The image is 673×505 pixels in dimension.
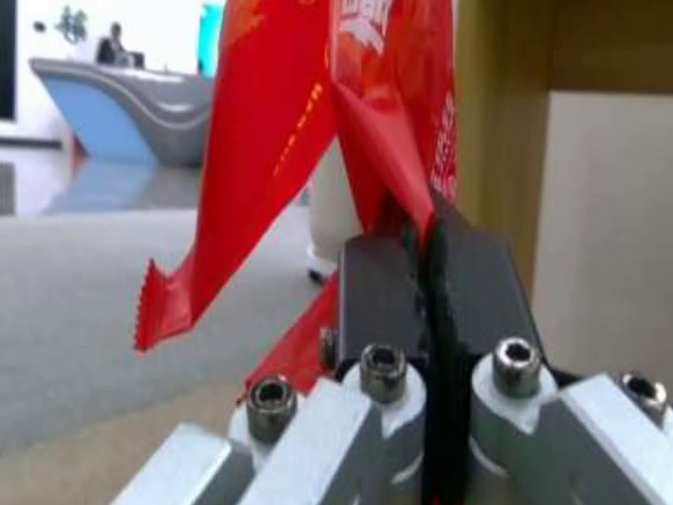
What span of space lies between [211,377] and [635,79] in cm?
104.8

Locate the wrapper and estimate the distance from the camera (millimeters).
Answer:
[384,42], 124 millimeters

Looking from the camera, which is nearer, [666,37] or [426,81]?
[426,81]

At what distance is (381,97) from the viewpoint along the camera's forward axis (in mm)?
122

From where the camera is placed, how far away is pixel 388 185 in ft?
0.399

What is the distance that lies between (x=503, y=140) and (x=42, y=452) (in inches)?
35.45

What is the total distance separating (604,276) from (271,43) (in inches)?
57.05

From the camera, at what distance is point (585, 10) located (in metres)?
1.087

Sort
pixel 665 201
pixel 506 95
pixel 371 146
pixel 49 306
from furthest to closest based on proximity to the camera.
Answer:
pixel 49 306
pixel 665 201
pixel 506 95
pixel 371 146

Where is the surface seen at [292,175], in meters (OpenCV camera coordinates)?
(-0.011, -0.015, 0.142)

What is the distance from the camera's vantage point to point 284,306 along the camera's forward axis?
196.2cm

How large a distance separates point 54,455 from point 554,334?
1168 mm

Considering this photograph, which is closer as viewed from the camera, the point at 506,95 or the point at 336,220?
the point at 506,95

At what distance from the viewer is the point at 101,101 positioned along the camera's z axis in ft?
22.659

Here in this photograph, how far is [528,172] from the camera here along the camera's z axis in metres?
1.125

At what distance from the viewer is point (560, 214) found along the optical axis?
1462mm

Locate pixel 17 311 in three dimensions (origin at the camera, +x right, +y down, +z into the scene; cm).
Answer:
(-91.9, 12.6, 168.2)

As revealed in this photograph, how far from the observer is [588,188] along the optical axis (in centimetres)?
141.8
